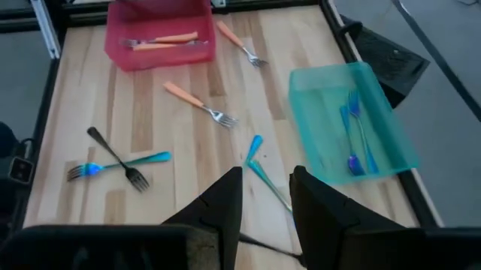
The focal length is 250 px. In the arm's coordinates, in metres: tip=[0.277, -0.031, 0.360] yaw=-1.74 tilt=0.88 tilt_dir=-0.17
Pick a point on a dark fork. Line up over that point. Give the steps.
Dark fork: pixel (137, 180)
Where the gripper would land: (247, 251)
Gap right in the picture ≈ -0.214 m
Gap up in the picture ≈ 0.124 m
Picture right, in the arm's axes = (cos(yaw), sin(yaw)) = (cos(-1.74), sin(-1.74)) = (-0.168, -0.986)
Picture up, in the arm's axes = (-sin(yaw), cos(yaw)) = (0.986, -0.168)
Move = gap right · picture right + gap up · picture up = -0.214 · (-0.168, -0.986) + 0.124 · (0.986, -0.168) = (0.158, 0.190) m
Goal = tip + move = (0.277, -0.031) + (0.158, 0.190) = (0.435, 0.159) m
Distance to move = √(0.158² + 0.190²) = 0.247 m
Lined up before moving (within 0.02 m)? 0.247 ≥ 0.02, so no
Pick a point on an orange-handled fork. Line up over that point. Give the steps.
Orange-handled fork: pixel (228, 121)
Where the gripper would land: (247, 251)
Gap right in the picture ≈ -0.041 m
Gap up in the picture ≈ 0.262 m
Picture right, in the arm's axes = (cos(yaw), sin(yaw)) = (cos(-1.74), sin(-1.74)) = (-0.168, -0.986)
Picture up, in the arm's axes = (-sin(yaw), cos(yaw)) = (0.986, -0.168)
Move = gap right · picture right + gap up · picture up = -0.041 · (-0.168, -0.986) + 0.262 · (0.986, -0.168) = (0.265, -0.004) m
Goal = tip + move = (0.277, -0.031) + (0.265, -0.004) = (0.542, -0.035) m
Distance to move = √(0.265² + (-0.004)²) = 0.265 m
Lined up before moving (within 0.02 m)? 0.265 ≥ 0.02, so no
